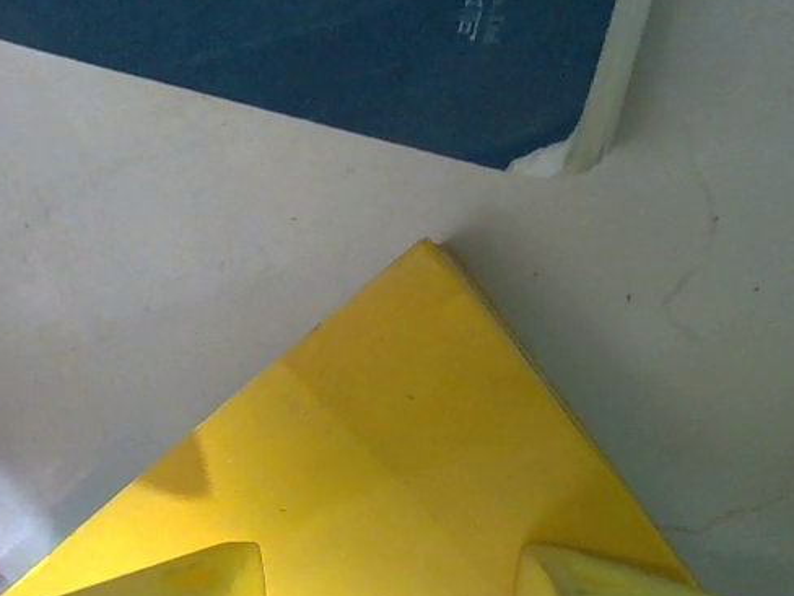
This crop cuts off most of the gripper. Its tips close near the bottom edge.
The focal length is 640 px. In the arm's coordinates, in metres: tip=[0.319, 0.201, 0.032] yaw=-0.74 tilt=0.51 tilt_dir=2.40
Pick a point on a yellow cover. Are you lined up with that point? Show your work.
Yellow cover: pixel (391, 427)
Spot straight below the gripper: (406, 560)
Error right in the image ≈ -0.003 m
Error up in the image ≈ 0.021 m
Image right, in the arm's axes = (cos(yaw), sin(yaw)) = (cos(-0.74), sin(-0.74)) = (0.738, -0.674)
Image up, in the arm's axes = (-sin(yaw), cos(yaw)) = (0.674, 0.738)
Move = error right * image right + error up * image up = -0.003 * (0.738, -0.674) + 0.021 * (0.674, 0.738) = (0.012, 0.018) m
Goal = tip + move = (0.319, 0.201) + (0.012, 0.018) = (0.331, 0.219) m
Distance to move = sqrt(0.012^2 + 0.018^2) = 0.022 m
Lined up (within 0.02 m)? 0.022 >= 0.02, so no
